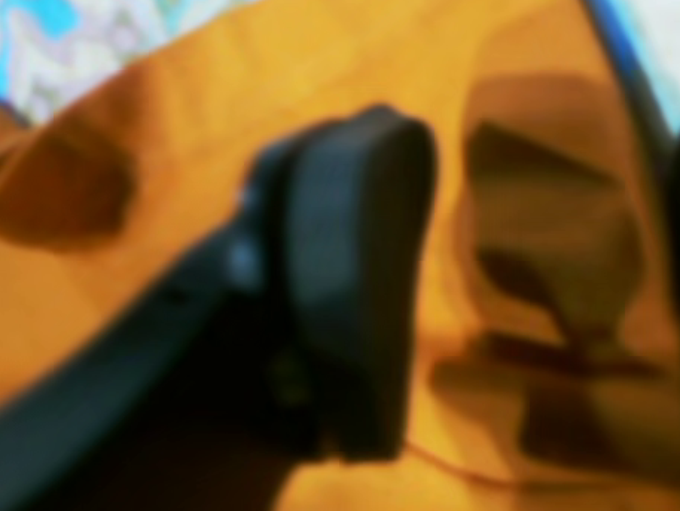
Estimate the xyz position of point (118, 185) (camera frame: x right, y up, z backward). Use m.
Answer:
(-0.040, 0.014, -0.168)

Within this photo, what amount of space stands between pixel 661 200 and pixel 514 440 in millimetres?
45

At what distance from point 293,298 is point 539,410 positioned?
0.053 m

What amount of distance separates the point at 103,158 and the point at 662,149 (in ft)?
0.342

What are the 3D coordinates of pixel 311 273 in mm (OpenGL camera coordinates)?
(-2, -2, -87)

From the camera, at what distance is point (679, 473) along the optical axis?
10.9cm

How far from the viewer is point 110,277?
177 mm

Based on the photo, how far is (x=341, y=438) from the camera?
3.84 inches

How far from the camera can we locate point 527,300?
123 millimetres

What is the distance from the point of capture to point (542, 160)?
4.73 inches

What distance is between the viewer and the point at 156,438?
7.5 cm

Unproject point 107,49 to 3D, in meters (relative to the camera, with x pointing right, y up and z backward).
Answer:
(-0.048, 0.045, -0.192)

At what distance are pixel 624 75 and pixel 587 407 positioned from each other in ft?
0.161

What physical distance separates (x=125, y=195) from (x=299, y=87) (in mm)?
47

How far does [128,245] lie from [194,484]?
0.097 meters

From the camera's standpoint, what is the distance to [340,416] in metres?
0.095

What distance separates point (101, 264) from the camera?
7.02 inches

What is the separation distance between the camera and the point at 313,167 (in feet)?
0.290
